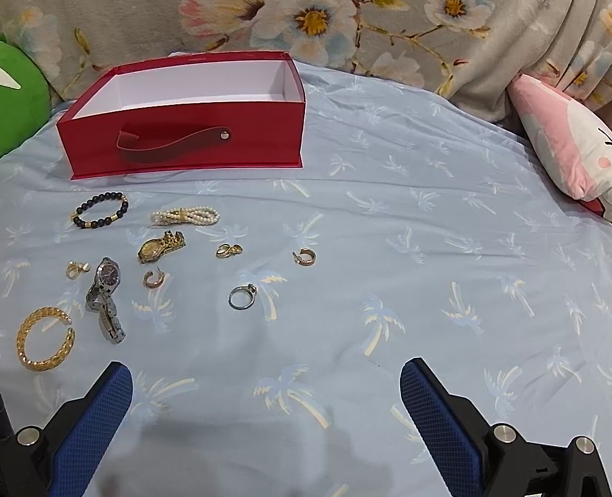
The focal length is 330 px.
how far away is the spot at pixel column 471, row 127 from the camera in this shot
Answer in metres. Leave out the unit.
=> 0.615
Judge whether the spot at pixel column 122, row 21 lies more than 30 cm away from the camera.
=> Yes
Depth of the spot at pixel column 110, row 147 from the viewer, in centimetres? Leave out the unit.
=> 36.2
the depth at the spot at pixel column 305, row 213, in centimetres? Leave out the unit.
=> 35.2
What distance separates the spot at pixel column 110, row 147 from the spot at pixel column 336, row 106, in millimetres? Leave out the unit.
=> 396
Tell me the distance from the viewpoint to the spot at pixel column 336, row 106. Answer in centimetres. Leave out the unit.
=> 57.7
